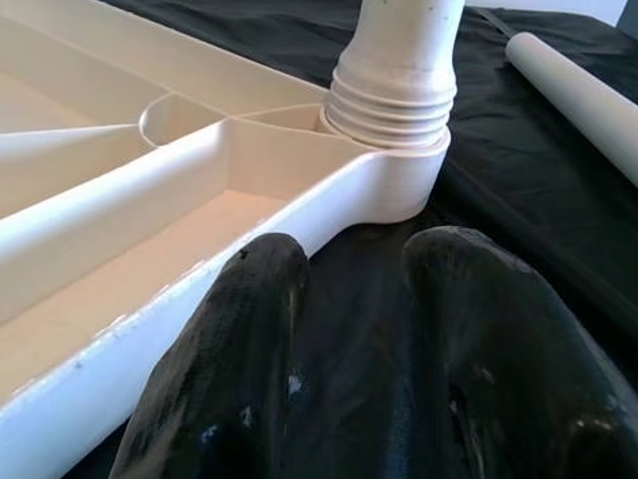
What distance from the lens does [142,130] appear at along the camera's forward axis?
7.68 inches

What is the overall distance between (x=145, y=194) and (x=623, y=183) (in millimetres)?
234

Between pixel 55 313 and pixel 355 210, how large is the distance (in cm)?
11.0

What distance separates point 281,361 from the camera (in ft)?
0.23

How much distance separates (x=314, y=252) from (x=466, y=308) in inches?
5.11

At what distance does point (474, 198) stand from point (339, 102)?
0.232ft

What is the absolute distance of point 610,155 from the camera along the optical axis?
27.6 cm

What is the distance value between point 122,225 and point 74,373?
0.253ft

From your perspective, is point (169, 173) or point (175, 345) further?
point (169, 173)

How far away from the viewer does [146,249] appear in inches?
7.50

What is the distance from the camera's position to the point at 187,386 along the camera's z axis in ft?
0.20

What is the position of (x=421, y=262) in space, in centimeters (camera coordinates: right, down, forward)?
(1.8, 0.4, 9.3)

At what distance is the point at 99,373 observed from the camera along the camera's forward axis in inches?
4.76

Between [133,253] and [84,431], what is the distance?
73mm

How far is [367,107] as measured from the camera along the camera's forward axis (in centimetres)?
20.4

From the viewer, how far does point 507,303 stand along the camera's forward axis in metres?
0.07

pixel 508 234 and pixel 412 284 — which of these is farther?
pixel 508 234

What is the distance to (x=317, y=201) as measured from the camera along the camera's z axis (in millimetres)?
181

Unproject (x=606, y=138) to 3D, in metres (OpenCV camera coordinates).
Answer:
(0.147, -0.052, 0.273)

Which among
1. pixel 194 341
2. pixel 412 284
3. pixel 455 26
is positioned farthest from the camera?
pixel 455 26

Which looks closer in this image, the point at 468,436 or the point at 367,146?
the point at 468,436

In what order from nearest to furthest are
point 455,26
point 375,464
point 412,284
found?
point 412,284 → point 375,464 → point 455,26

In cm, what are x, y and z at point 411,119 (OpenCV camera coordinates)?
(3.5, -4.6, 20.4)
